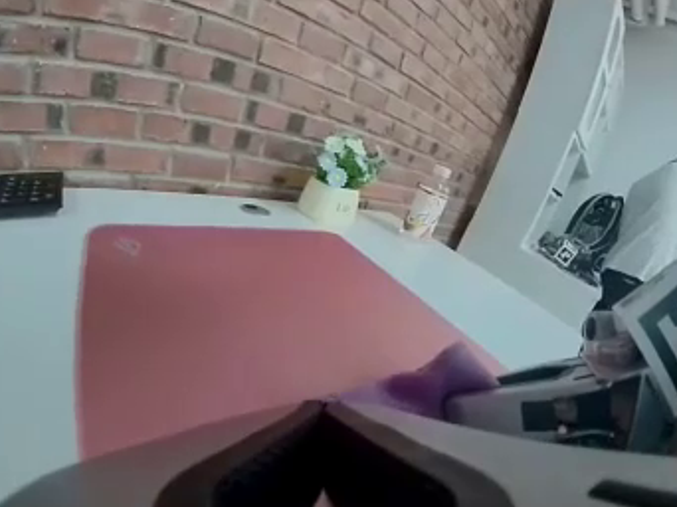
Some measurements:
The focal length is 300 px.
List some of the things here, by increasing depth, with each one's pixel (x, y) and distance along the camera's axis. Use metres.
- pink desk mat: [179, 329], 0.230 m
- potted plant: [331, 197], 0.581 m

